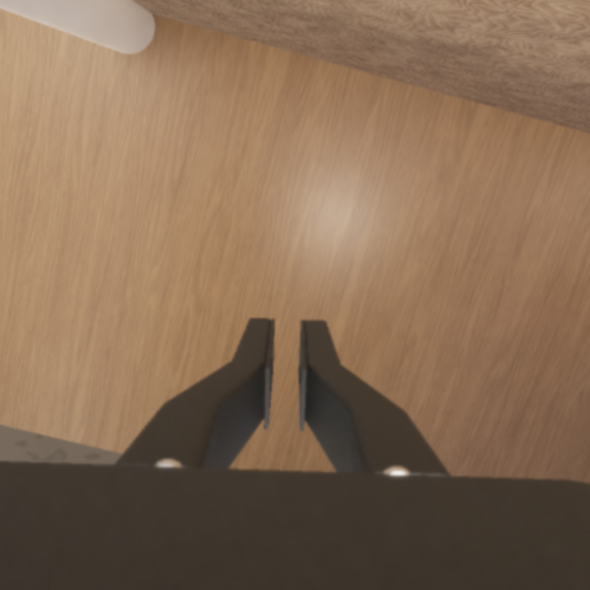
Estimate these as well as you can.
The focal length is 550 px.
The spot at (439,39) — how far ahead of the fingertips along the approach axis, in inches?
Around 15 in.
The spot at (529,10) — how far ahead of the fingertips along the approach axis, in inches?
Around 9 in.
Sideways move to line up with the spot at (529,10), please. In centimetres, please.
15 cm right.
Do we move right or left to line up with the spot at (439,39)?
Right.
